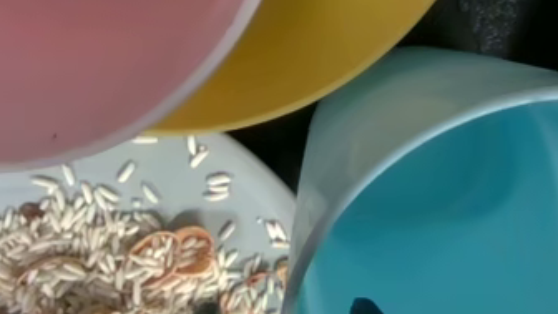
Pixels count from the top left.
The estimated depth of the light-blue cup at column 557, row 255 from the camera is 5 inches.
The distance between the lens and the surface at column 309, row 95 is 4 inches.
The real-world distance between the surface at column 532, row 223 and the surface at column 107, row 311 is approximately 5 inches.
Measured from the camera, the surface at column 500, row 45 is 6 inches away.
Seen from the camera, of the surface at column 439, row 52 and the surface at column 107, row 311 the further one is the surface at column 107, row 311.
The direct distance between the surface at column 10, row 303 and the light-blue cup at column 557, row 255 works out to 6 inches.
